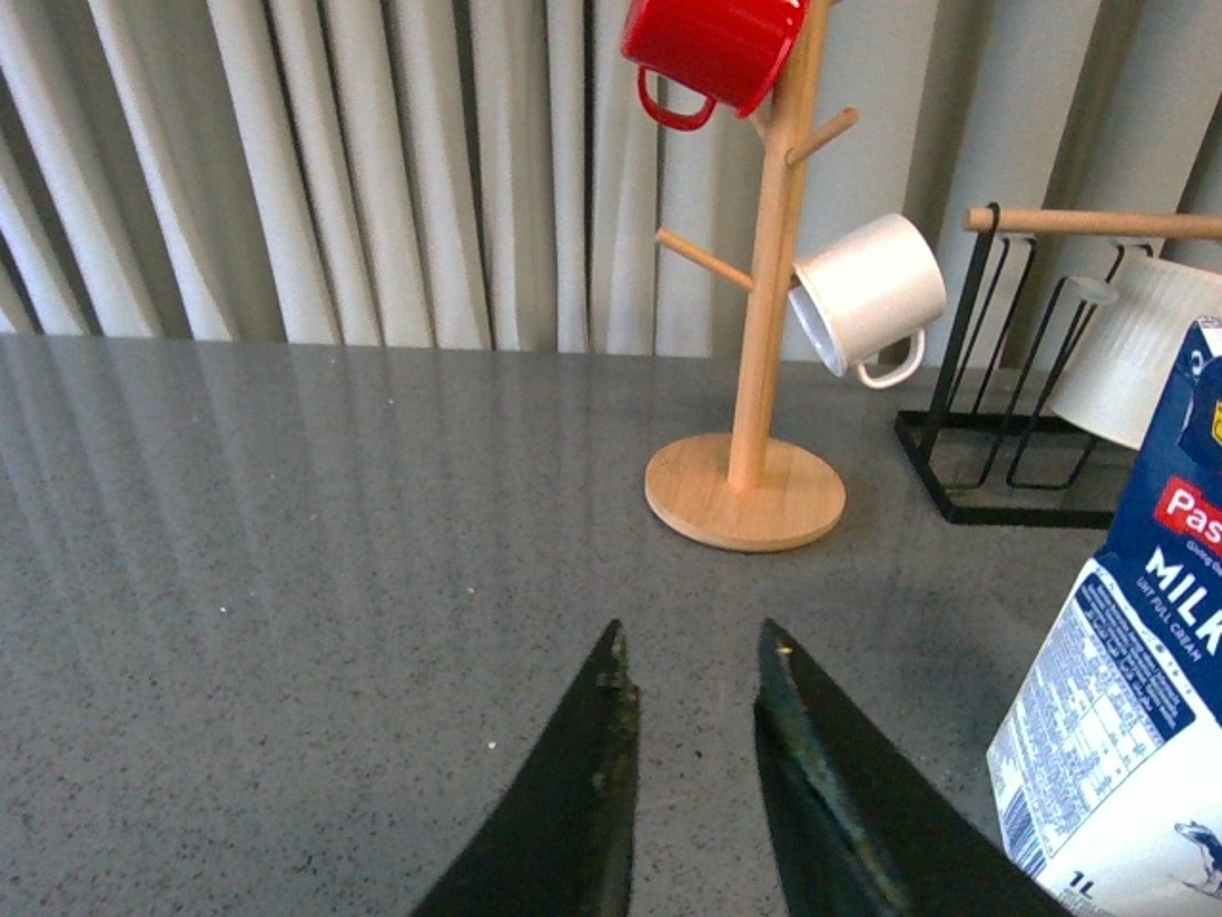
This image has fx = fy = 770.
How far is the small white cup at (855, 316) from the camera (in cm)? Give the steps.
True size ≈ 8.5 cm
Opposite edges: (808, 339), (941, 275)
Apparent size = √((941 - 808)² + (339 - 275)²) = 148 px
Distance = focal length × true size / apparent size = 770 × 8.5 / 148 = 44.2 cm
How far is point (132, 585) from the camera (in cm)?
40.8
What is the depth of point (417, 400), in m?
0.62
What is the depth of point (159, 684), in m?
0.35
